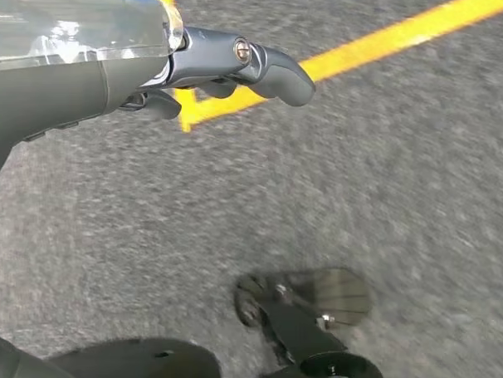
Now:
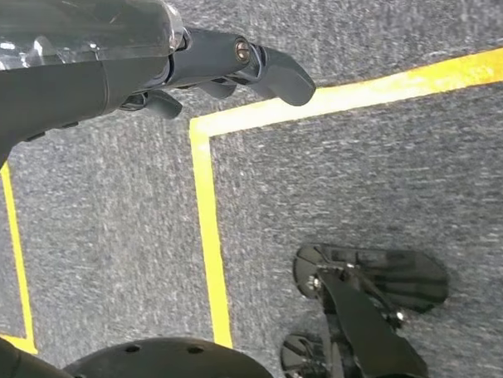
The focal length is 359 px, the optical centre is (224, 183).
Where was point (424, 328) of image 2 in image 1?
[351, 337]
